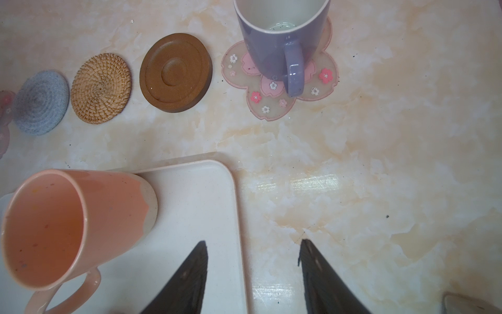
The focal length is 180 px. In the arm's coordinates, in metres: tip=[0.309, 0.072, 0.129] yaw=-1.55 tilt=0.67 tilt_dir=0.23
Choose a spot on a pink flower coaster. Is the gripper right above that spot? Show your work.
Pink flower coaster: pixel (326, 74)
Where the gripper would land: (268, 217)
Offset right in the image ~ 0.073 m
Offset up in the image ~ 0.165 m
Image right, in the arm's axes = (cos(yaw), sin(yaw)) = (cos(-1.55), sin(-1.55)) = (0.021, -1.000)
Image up, in the arm's axes = (-sin(yaw), cos(yaw)) = (1.000, 0.021)
Move = offset right * image right + offset up * image up = 0.073 * (0.021, -1.000) + 0.165 * (1.000, 0.021) = (0.167, -0.070) m
Goal = tip + move = (0.309, 0.072) + (0.167, -0.070) = (0.476, 0.002) m
Distance to move = sqrt(0.167**2 + (-0.070)**2) = 0.181 m
Lined up (within 0.02 m)? 0.181 >= 0.02, so no
